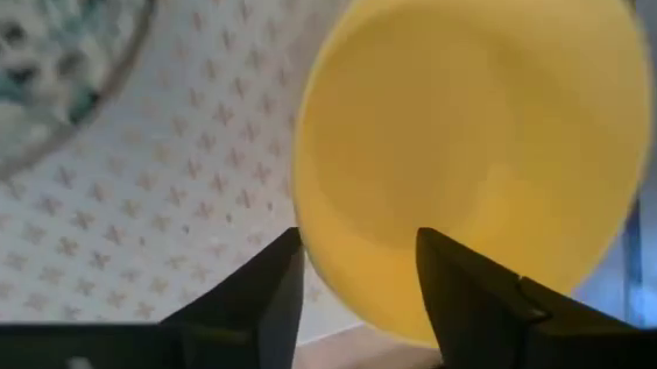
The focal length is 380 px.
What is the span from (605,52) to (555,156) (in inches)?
1.52

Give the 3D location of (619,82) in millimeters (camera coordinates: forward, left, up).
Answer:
(130, -99, 35)

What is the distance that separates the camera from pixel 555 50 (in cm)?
13.4

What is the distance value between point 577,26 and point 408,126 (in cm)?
6.3

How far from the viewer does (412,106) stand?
0.14m

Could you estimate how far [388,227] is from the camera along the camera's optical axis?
14.9 cm

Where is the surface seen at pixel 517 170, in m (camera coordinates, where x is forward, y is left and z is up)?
(0.153, -0.076, 0.006)

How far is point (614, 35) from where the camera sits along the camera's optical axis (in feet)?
0.41

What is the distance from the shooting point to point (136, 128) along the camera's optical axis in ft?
0.43

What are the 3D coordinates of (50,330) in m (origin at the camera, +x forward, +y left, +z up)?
(0.034, 0.025, -0.013)

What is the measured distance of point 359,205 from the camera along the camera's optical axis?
0.14m

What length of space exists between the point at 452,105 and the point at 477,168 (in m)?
0.03

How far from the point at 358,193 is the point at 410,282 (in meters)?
0.04

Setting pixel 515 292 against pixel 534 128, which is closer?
pixel 515 292

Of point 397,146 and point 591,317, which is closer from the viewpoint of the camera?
point 591,317

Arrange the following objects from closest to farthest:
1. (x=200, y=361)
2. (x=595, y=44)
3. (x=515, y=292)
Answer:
1. (x=200, y=361)
2. (x=515, y=292)
3. (x=595, y=44)

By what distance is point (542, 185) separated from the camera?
14.9cm

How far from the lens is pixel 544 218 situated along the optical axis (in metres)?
0.15

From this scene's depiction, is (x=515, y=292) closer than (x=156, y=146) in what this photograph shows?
Yes

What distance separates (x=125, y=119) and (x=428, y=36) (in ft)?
0.36

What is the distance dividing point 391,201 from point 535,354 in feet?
0.31

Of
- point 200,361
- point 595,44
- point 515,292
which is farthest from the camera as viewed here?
point 595,44

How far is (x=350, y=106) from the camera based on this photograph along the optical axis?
0.13 meters
